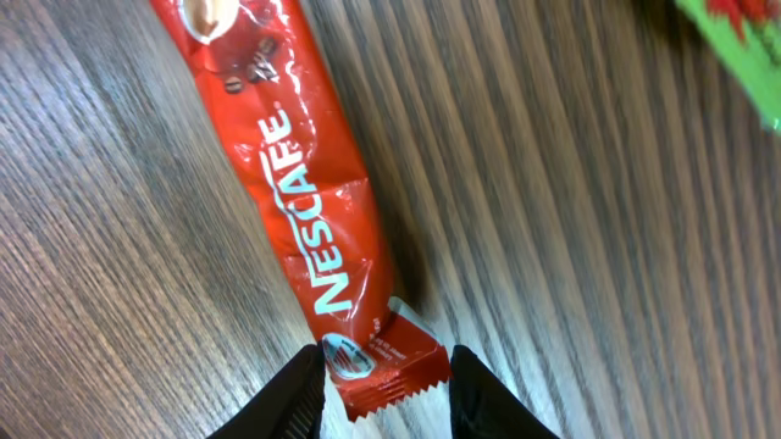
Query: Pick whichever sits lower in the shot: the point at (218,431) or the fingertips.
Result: The point at (218,431)
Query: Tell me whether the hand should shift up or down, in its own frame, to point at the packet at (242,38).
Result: Up
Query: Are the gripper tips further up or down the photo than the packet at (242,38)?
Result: Down
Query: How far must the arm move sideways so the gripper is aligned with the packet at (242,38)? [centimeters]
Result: 2.8 cm to the left
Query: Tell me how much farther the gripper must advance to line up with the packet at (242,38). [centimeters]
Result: Roughly 1.3 cm
